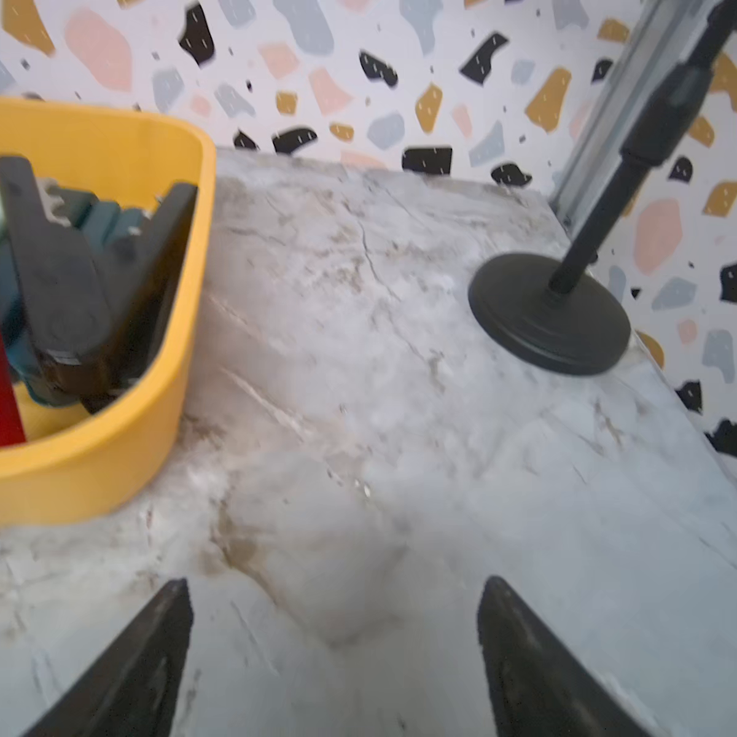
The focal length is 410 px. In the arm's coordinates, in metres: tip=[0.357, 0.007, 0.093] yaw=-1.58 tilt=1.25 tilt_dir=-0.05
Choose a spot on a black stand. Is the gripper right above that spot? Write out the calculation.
Black stand: at (564, 326)
Where the gripper would land: (312, 678)
Offset right in the image ~ 0.159 m
Offset up in the image ~ 0.186 m
Image right, in the arm's axes = (cos(yaw), sin(yaw)) = (cos(-1.58), sin(-1.58)) = (-0.009, -1.000)
Image up, in the arm's axes = (-sin(yaw), cos(yaw)) = (1.000, -0.009)
Move = offset right * image right + offset up * image up = 0.159 * (-0.009, -1.000) + 0.186 * (1.000, -0.009) = (0.185, -0.161) m
New position = tip + move = (0.357, 0.007) + (0.185, -0.161) = (0.542, -0.154) m
Distance to move = sqrt(0.185**2 + (-0.161)**2) = 0.245 m
Lined up (within 0.02 m)? 0.245 >= 0.02, so no
